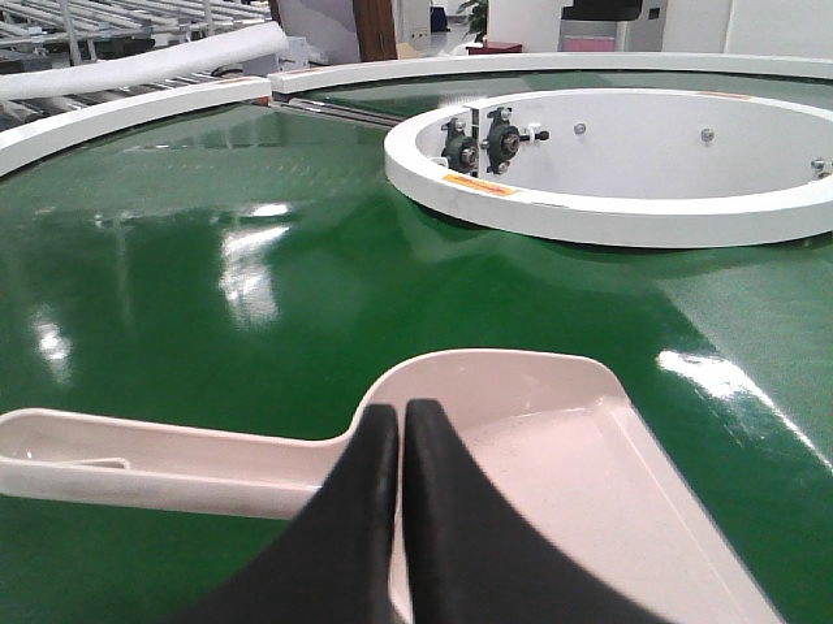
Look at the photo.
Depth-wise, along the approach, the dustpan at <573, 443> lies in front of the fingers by 180 mm.
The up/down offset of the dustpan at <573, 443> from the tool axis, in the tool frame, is 130 mm down.
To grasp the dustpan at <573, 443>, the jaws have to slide right.
